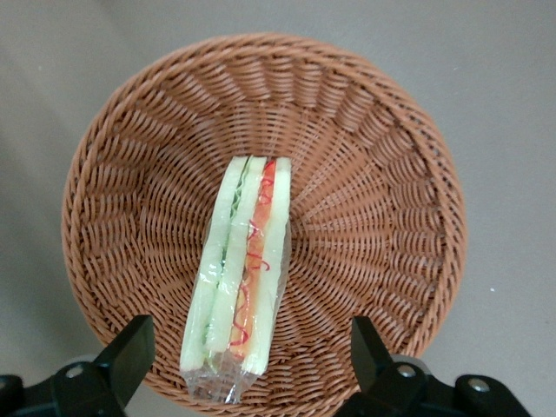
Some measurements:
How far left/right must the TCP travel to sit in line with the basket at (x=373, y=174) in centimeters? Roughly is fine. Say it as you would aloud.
Right nine centimetres.

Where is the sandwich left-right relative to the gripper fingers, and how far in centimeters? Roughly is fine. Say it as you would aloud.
Left one centimetre.

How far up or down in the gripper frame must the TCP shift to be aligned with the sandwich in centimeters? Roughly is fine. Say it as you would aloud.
Up one centimetre.

